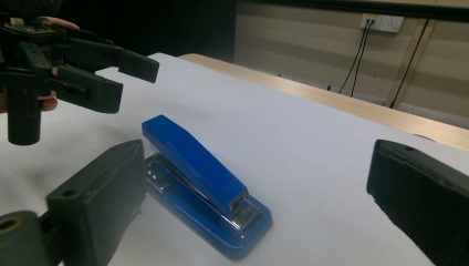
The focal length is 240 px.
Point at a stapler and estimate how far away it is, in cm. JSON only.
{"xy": [194, 185], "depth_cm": 18.9}
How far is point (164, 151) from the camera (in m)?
0.201
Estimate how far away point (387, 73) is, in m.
1.250
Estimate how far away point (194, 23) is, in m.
1.054
